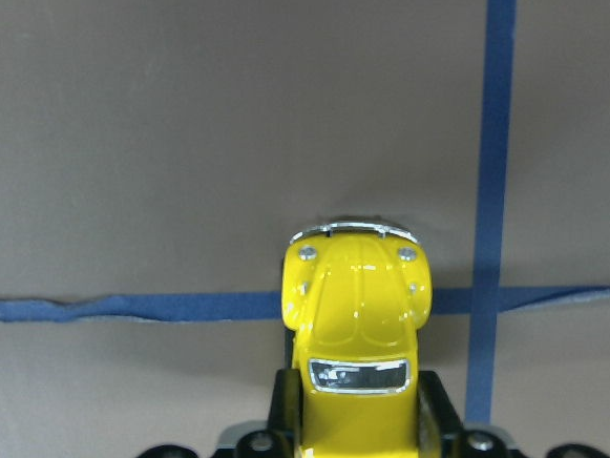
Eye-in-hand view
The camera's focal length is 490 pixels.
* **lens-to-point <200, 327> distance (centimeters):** 17.3
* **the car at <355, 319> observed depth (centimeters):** 14.6
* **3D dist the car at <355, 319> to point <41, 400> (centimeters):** 11.7
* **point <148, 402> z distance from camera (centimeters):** 17.7
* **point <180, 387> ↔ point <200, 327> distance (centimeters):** 2.4
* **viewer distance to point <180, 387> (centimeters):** 17.6
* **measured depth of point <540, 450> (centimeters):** 18.8
